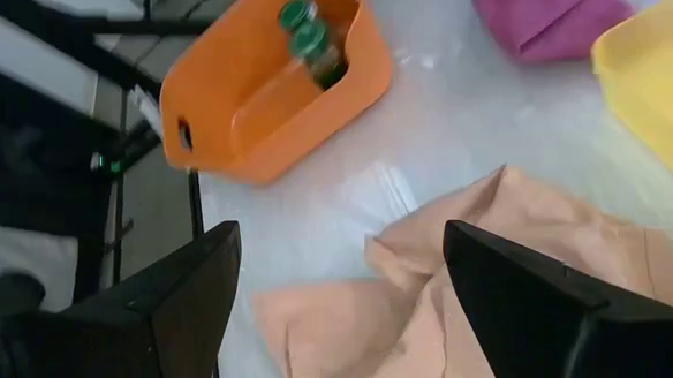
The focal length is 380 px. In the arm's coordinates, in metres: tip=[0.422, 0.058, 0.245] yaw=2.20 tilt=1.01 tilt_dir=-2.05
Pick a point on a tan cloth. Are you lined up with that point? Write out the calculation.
Tan cloth: pixel (379, 327)
Spot straight below the gripper: (509, 324)
Offset right in the image ≈ -0.104 m
Offset up in the image ≈ 0.004 m
Image right, in the arm's axes = (cos(yaw), sin(yaw)) = (cos(2.20), sin(2.20)) = (-0.589, 0.808)
Image up, in the arm's axes = (-sin(yaw), cos(yaw)) = (-0.808, -0.589)
Move = offset right × image right + offset up × image up = -0.104 × (-0.589, 0.808) + 0.004 × (-0.808, -0.589) = (0.058, -0.086) m
New position = tip + move = (0.422, 0.058) + (0.058, -0.086) = (0.480, -0.028) m
Length of the move = √(0.058² + (-0.086)²) = 0.104 m
Lined up (within 0.02 m)? 0.104 ≥ 0.02, so no
